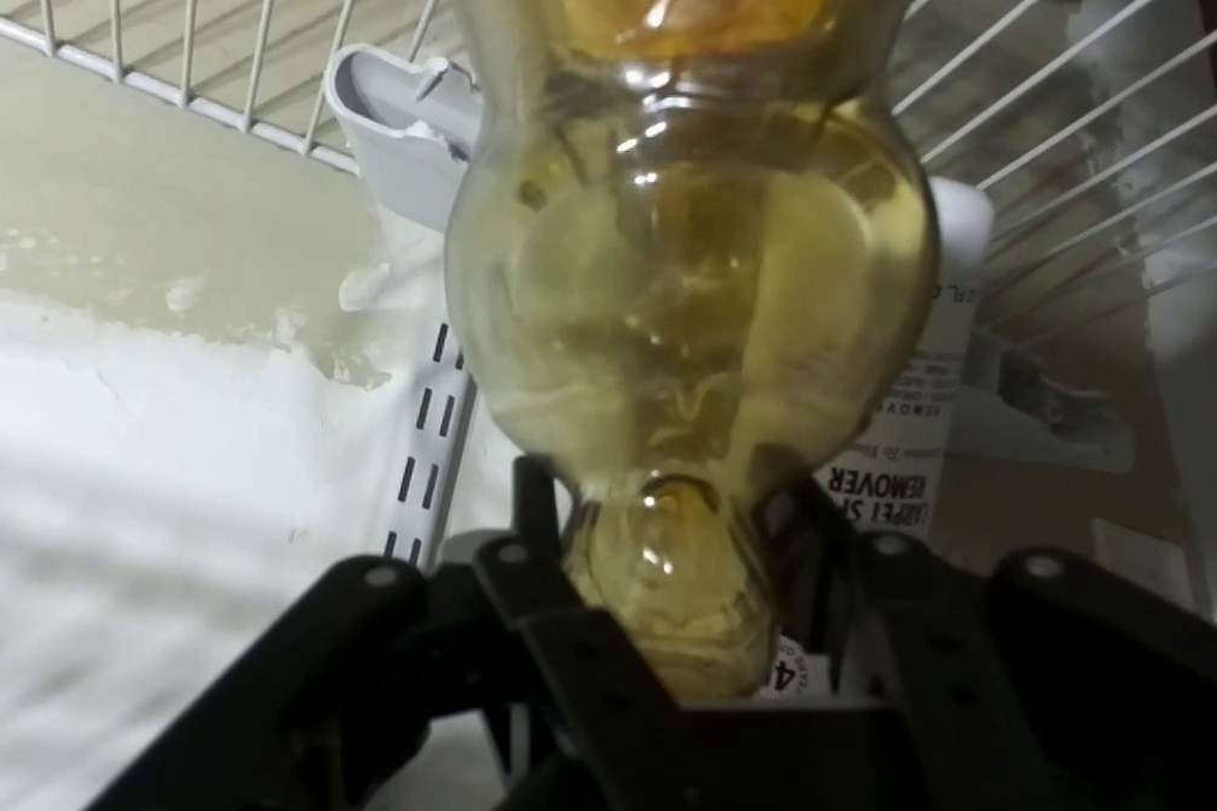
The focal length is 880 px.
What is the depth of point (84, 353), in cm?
34.3
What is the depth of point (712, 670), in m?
0.139
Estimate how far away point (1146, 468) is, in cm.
53.9
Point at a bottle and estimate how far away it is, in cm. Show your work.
Location: (691, 235)
Opposite edges: (457, 331), (919, 329)
Size in pixels = √((919 − 457)² + (331 − 329)²) = 462 px
True size ≈ 7.6 cm
Distance from the camera = focal length × true size ÷ size in pixels = 880 × 7.6 ÷ 462 = 14.5 cm
